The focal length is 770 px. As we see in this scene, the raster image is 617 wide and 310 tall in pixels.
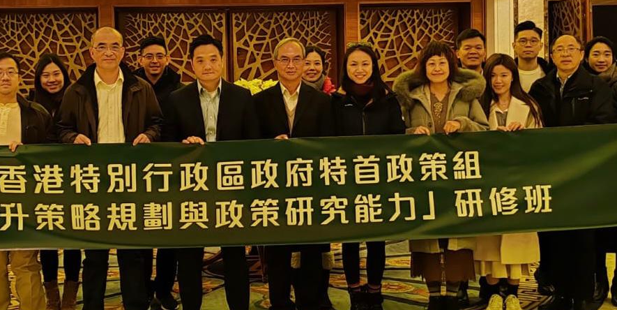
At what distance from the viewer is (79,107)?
3.41 metres

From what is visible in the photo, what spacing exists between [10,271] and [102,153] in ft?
4.81

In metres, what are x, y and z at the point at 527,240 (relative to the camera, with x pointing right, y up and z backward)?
(1.00, -0.39, -3.65)

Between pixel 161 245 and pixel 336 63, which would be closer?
pixel 161 245

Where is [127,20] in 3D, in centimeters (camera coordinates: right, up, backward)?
(-234, 173, -971)

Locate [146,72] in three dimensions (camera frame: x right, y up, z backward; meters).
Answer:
(-0.95, 0.48, -4.39)

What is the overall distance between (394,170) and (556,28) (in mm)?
7272

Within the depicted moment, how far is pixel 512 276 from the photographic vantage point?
372 centimetres

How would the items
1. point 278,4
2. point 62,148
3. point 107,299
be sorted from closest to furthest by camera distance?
point 62,148 → point 107,299 → point 278,4

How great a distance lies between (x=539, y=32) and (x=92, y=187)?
2591 millimetres

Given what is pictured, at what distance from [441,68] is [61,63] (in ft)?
7.18

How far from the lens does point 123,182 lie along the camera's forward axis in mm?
3344

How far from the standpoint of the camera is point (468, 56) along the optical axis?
13.8ft

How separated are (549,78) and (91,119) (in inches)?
90.3

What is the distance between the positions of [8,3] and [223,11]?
270 centimetres

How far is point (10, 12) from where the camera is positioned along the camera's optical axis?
31.0ft

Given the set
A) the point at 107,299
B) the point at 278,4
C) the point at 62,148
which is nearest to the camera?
the point at 62,148

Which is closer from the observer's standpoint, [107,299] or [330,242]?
[330,242]

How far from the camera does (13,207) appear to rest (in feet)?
10.8

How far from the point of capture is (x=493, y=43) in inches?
387

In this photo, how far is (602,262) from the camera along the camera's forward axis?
4228 millimetres

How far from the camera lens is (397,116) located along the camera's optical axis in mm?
3608

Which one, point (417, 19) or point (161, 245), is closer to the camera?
point (161, 245)
